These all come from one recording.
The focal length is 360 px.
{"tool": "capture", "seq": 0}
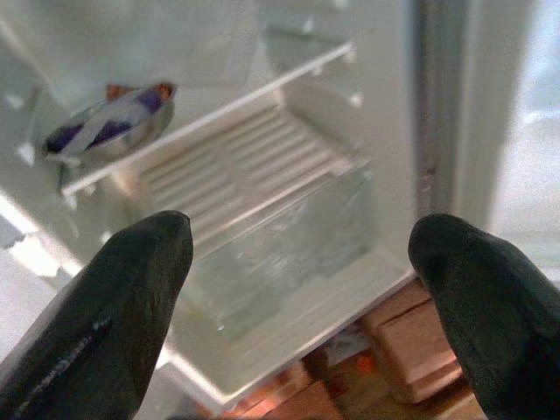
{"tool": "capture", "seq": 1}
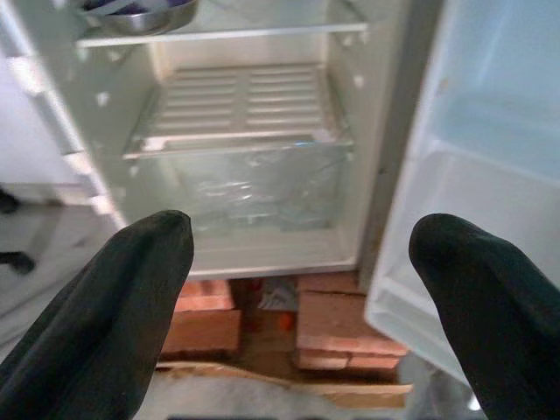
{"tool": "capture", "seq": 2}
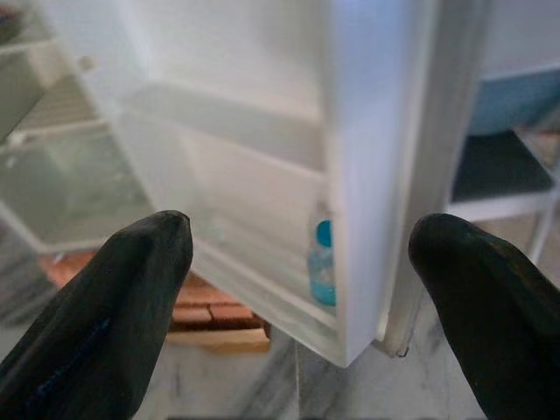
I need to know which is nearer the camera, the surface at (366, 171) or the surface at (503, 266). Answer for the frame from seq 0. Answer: the surface at (503, 266)
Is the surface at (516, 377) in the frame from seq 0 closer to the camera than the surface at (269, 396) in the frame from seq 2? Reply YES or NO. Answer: YES
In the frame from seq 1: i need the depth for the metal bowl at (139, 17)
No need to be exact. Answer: 17 inches
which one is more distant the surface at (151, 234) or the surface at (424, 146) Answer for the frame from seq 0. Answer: the surface at (424, 146)
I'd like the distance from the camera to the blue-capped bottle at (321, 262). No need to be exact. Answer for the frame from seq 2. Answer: 18 inches
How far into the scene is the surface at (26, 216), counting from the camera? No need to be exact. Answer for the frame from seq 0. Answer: 11 inches
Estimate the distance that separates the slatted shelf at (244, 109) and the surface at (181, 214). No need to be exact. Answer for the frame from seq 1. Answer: 21 inches
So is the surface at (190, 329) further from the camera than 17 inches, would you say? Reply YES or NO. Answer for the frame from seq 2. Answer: YES
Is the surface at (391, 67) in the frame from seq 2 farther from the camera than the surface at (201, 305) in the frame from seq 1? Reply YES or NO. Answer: NO
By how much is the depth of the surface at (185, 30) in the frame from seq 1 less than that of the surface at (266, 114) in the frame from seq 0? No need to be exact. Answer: 9 inches
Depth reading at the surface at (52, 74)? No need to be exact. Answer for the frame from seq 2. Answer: 34 inches
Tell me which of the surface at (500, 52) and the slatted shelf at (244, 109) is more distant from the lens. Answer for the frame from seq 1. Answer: the slatted shelf at (244, 109)
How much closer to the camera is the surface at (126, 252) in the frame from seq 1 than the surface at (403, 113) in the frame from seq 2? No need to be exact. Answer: 7 inches
